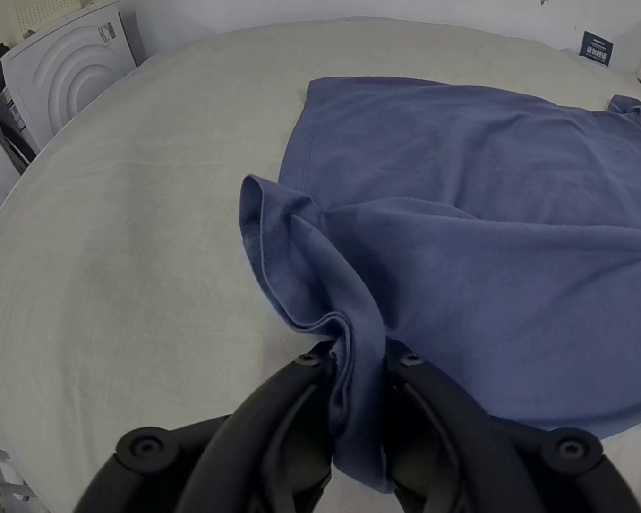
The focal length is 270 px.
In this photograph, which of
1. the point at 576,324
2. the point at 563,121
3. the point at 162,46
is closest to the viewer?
the point at 576,324

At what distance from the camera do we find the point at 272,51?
39.2 centimetres

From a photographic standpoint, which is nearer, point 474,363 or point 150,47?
point 474,363

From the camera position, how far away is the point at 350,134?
204mm

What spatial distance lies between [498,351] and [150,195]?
0.902 feet

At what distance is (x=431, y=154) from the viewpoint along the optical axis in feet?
0.586

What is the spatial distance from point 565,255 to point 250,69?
1.484 feet

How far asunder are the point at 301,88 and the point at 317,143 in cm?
12.9

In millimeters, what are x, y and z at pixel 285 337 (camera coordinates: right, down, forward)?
(-18, 41, 133)

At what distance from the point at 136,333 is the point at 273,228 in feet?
0.369

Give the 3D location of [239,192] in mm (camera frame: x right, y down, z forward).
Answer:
(-61, -46, 191)

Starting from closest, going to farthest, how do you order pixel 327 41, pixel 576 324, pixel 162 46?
pixel 576 324 < pixel 327 41 < pixel 162 46

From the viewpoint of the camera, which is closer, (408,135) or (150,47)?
(408,135)

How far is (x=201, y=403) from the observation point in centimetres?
11.9

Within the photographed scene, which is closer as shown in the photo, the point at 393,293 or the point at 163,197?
the point at 393,293

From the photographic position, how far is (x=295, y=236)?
0.140 m

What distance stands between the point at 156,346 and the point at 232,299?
0.188 ft

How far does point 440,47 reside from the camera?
35.3 cm

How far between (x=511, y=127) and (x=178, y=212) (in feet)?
0.988

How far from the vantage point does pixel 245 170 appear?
20.4 centimetres

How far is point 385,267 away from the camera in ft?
0.445

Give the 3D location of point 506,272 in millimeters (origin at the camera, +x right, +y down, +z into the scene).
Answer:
(97, 11, 120)

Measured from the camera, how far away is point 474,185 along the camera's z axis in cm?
16.1
